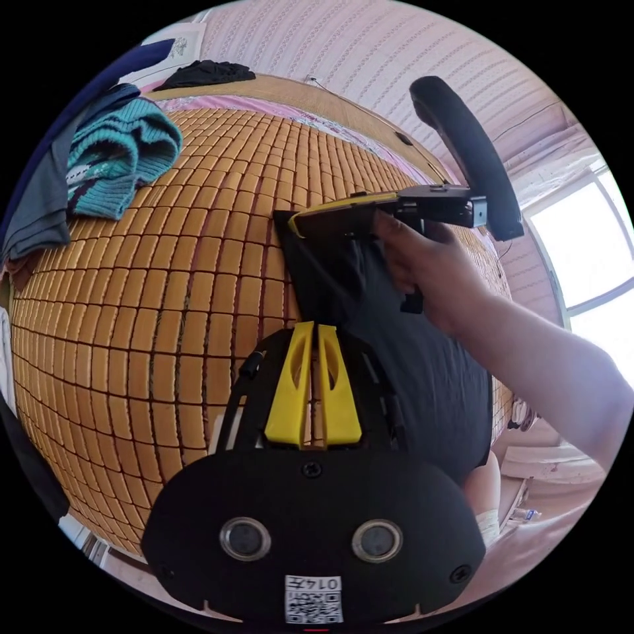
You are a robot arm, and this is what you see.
depth reading for pixel (444, 352) (cm) ... 25.5
pixel (274, 163) → pixel (444, 352) length (cm) ... 39.0
camera range to pixel (450, 280) (cm) ... 11.5
estimated 3D distance, pixel (281, 169) to pixel (450, 280) (cm) ... 26.0
viewer distance to pixel (172, 416) (cm) ... 10.4
direct distance pixel (225, 327)–pixel (473, 372) (cm) ... 43.2
pixel (473, 372) observed depth (cm) ... 29.4
